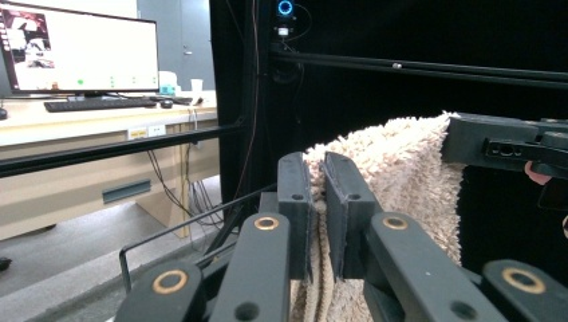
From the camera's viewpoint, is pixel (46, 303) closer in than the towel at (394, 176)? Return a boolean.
False
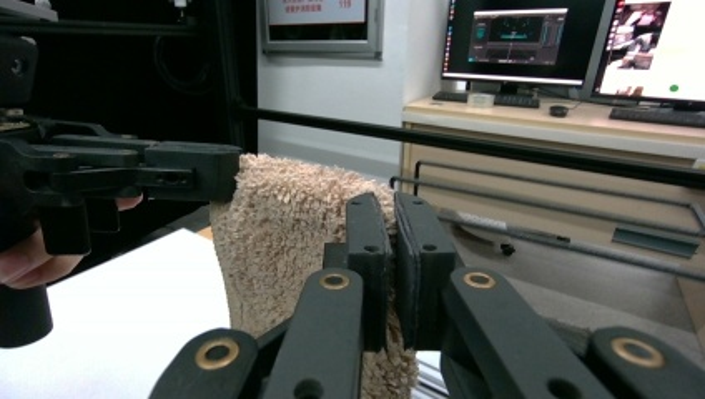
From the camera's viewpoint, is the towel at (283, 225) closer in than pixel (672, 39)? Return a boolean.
True
